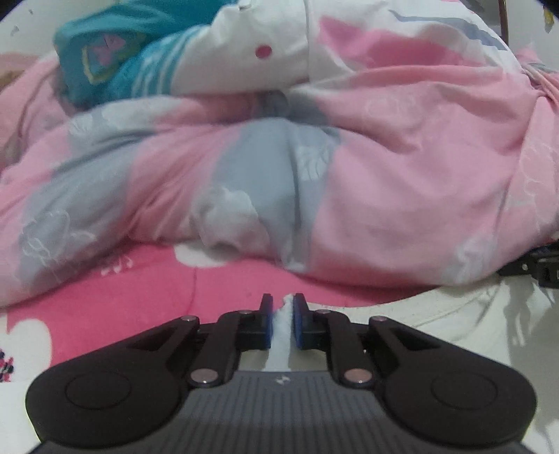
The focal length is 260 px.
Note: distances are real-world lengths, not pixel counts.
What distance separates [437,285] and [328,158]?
0.16m

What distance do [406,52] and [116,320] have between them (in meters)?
0.47

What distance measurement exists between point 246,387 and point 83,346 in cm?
20.5

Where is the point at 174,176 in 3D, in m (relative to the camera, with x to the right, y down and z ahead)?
(-0.121, -0.070, 0.273)

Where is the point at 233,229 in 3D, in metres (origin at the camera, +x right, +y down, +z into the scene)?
(-0.048, -0.009, 0.253)

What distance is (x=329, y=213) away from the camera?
0.732ft

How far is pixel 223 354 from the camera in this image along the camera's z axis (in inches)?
2.79

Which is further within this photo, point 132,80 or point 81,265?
point 132,80

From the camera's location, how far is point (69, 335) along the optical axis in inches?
6.72

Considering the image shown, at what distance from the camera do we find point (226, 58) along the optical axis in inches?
11.19

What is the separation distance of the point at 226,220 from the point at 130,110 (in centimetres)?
23.1

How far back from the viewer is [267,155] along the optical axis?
270 mm

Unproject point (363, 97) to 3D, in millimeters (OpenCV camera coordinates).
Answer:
(103, -176, 282)

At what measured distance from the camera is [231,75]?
304 mm

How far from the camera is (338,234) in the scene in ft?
0.70

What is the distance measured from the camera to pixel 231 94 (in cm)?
33.8

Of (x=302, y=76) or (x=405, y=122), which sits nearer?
(x=405, y=122)

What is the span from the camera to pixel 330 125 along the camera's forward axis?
30.0 cm

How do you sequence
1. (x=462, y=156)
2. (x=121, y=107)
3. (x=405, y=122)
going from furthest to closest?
(x=121, y=107) → (x=405, y=122) → (x=462, y=156)

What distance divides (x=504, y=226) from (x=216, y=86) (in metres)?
0.38

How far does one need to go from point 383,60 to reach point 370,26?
6.2cm

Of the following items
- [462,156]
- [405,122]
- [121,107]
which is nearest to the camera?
[462,156]

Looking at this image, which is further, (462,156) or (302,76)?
(302,76)
